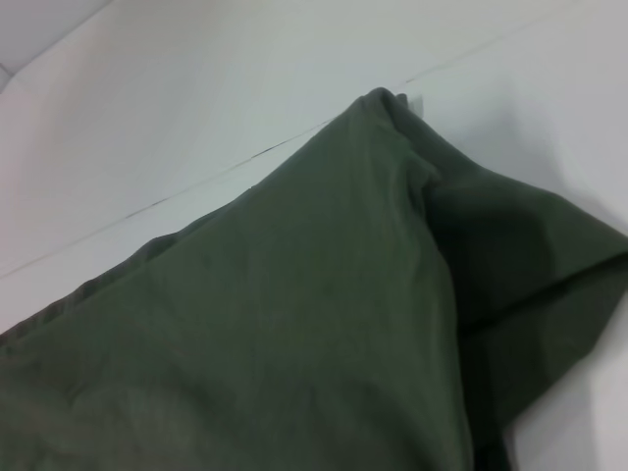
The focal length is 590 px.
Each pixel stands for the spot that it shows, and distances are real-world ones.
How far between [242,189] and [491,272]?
0.217 m

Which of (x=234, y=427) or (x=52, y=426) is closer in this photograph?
(x=234, y=427)

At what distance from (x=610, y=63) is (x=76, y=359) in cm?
37.1

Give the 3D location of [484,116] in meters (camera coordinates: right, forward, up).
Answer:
(0.089, 0.322, 0.066)

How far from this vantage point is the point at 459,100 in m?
0.342

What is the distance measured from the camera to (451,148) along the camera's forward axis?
30.0 centimetres

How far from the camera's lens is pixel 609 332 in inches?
8.57

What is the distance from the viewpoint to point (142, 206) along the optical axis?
506 millimetres

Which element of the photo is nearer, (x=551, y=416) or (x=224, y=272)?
(x=551, y=416)

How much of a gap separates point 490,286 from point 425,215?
0.049m

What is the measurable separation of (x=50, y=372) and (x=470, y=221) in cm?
31.5

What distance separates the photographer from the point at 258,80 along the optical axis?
1.709 ft

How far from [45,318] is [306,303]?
26.8 cm

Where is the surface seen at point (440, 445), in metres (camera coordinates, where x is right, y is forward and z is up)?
(0.045, 0.224, -0.077)

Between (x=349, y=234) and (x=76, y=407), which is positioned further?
(x=76, y=407)

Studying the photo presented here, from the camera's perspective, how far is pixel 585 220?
0.801 feet

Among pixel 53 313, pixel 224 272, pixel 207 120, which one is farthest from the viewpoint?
pixel 207 120

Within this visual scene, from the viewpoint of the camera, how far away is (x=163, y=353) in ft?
1.175

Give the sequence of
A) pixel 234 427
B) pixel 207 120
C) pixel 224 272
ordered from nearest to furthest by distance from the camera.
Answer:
pixel 234 427, pixel 224 272, pixel 207 120

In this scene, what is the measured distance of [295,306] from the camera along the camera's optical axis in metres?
0.309

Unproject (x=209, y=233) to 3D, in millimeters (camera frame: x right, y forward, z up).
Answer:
(-73, 397, 4)

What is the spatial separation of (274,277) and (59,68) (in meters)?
0.797

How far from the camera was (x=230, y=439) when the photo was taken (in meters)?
0.287
